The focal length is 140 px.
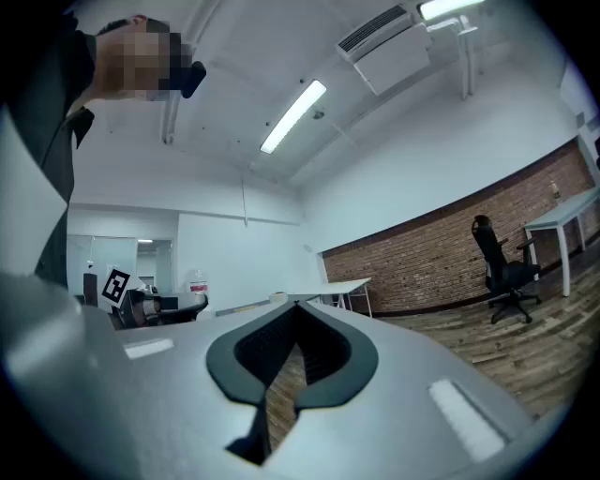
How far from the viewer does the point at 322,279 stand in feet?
8.81

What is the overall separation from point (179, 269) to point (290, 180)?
8.423ft

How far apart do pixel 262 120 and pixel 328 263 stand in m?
2.78

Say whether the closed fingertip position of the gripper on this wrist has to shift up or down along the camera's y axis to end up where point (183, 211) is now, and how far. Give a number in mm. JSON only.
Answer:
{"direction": "up", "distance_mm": 395}

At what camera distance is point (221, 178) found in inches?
82.85

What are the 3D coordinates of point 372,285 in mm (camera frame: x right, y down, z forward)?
(1215, 801, 2115)

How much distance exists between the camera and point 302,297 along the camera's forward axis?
1.74 metres

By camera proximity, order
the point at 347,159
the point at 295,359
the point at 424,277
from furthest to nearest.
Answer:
the point at 347,159 > the point at 424,277 > the point at 295,359

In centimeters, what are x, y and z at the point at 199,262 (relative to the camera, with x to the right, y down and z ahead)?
(-127.5, 33.8, 159.7)

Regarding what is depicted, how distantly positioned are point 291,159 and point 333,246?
185.8 centimetres

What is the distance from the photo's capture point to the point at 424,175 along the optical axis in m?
1.46

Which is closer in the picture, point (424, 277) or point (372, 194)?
point (424, 277)

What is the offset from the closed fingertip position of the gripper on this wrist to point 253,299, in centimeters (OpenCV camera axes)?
(-64.0, 85.2, 179.5)

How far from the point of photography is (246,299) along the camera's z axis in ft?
6.01

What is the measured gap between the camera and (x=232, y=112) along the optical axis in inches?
62.10

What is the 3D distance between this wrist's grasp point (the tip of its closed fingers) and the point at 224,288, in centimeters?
197.1

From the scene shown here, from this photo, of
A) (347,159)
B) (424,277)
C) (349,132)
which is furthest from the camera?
(347,159)

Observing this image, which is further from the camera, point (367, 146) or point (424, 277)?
point (367, 146)

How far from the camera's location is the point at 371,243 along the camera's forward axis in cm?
214.9

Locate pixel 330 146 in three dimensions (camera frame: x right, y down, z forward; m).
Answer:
(0.556, -1.573, 2.213)

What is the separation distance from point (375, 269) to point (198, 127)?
3601 mm

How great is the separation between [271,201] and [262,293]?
166.0 centimetres

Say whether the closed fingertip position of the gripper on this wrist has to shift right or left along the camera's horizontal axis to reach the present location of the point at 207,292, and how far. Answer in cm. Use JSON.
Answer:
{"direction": "left", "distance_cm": 100.2}

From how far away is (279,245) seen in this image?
2.50 m

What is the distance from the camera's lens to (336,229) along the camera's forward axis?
252.7cm

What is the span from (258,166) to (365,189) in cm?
193.7

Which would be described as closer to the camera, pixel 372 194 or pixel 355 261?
pixel 372 194
